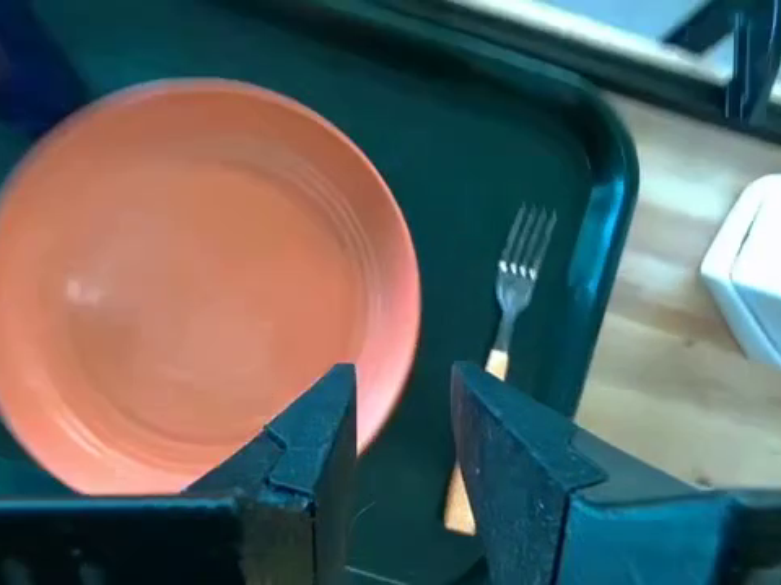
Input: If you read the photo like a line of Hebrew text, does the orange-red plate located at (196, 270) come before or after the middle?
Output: after
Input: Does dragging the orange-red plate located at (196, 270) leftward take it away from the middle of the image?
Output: yes
